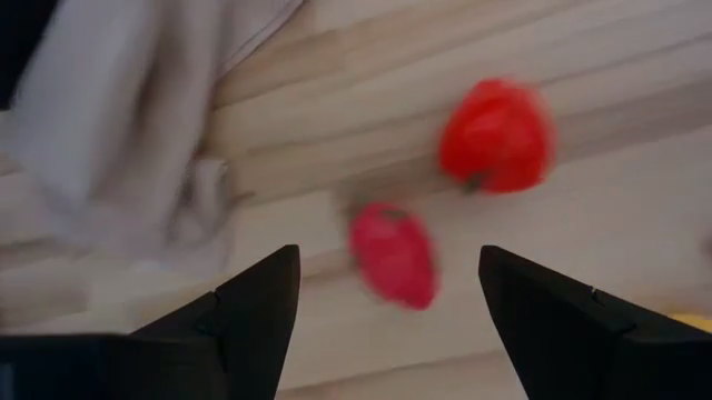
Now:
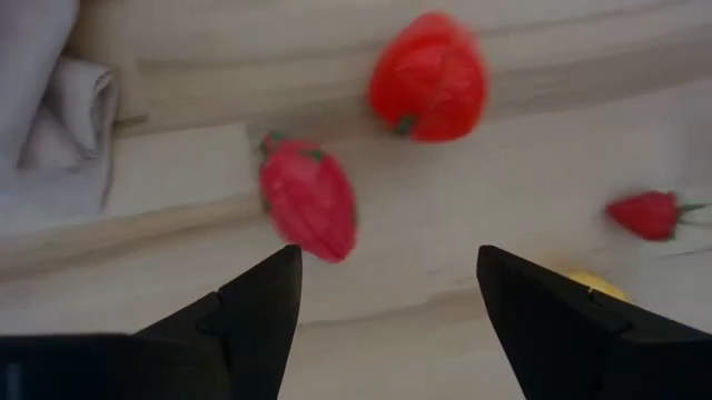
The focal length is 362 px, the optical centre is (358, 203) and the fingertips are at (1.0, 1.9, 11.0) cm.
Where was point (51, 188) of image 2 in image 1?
[187, 257]
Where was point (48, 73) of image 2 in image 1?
[184, 172]
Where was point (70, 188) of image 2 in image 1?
[200, 256]
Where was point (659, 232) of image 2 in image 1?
out of view
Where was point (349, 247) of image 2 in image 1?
[432, 295]
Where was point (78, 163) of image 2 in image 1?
[206, 237]
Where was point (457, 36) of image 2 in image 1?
[515, 96]
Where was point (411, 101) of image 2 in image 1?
[478, 161]
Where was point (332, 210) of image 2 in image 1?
[412, 261]
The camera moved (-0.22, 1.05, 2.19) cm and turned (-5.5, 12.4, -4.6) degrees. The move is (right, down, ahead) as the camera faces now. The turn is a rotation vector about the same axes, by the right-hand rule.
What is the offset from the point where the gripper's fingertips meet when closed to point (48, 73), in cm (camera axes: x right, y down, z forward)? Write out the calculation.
Same point in image 1: (184, 172)
Lens distortion: small
Without the rotation = (184, 172) rotated by (5.5, -12.4, 4.6) degrees = (76, 110)
Parallax in y = 110 - 73 = 37 px
Pixels from centre = 110 - 203 = -93 px
Depth = (focal length · move down - pixels from centre · move ahead) / parallax = (362 · 1.05 - (-93) · 2.19) / 37 = (380.1 - (-203.67)) / 37 = 583.77 / 37 = 15.8 cm
Right of the camera ≈ -13.7 cm
Down from the camera ≈ -5.8 cm
From the fingertips = (right, down, depth) - fingertips = (-13.7, -5.8, 15.8) - (1.0, 1.9, 11.0) = (-14.7, -7.7, 4.8) cm
Between the fingers? no
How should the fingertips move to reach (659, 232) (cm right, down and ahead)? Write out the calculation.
Same point in image 1: out of view, so can't triangulate
Depth by eye ≈ 21.1 cm
Right of the camera ≈ 17.8 cm
Down from the camera ≈ 1.7 cm
From the fingertips = (right, down, depth) - fingertips = (17.8, 1.7, 21.1) - (1.0, 1.9, 11.0) = (16.8, -0.2, 10.1) cm
Between the fingers? no
